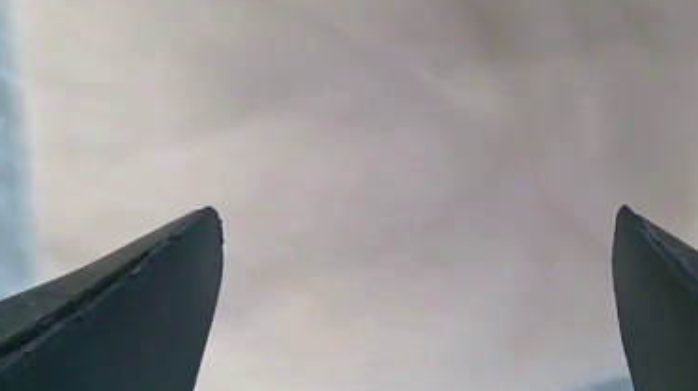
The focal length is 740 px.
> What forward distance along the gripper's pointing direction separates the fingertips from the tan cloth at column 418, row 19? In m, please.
0.103 m
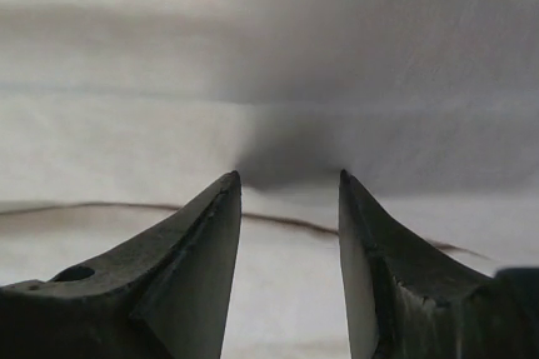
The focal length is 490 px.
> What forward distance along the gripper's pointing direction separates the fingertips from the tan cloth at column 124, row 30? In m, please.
0.014 m
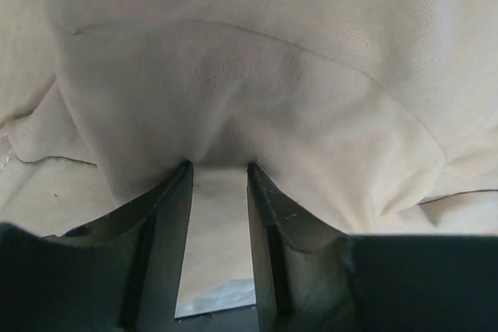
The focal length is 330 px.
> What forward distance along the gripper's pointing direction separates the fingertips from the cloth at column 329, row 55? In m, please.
0.019 m
